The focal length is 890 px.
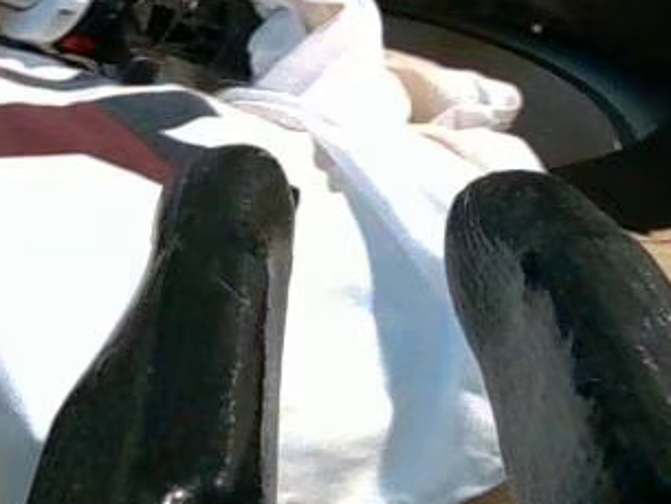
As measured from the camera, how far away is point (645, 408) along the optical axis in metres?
0.063

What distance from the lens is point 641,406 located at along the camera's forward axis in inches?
2.51

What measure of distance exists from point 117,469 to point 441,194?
0.188 meters

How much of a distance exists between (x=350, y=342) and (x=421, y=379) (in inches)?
0.78

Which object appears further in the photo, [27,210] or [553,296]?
[27,210]

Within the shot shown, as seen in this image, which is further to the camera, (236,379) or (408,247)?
(408,247)

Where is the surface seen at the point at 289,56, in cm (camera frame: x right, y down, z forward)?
(-1.6, -6.8, 29.8)

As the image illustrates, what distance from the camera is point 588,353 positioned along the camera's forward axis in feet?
0.226

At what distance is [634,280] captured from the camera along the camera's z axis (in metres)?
0.075

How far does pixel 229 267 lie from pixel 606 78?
56.2cm

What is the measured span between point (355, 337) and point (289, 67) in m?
0.108

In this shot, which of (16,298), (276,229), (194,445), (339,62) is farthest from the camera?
(339,62)

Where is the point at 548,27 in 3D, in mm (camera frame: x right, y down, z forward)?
(152, -160, 619)

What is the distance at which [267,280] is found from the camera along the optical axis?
77mm

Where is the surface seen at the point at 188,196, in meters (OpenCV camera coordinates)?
(-0.015, -0.006, 0.090)

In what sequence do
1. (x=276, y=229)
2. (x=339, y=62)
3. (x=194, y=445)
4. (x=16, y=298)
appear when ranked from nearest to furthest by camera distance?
(x=194, y=445) → (x=276, y=229) → (x=16, y=298) → (x=339, y=62)

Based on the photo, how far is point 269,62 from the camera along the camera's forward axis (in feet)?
1.002

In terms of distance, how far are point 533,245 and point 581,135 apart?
1.807 ft

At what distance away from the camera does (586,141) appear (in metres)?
0.603

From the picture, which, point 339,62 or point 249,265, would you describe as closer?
point 249,265

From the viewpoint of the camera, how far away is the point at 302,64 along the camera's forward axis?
0.293 m

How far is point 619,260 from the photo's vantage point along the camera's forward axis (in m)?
0.077
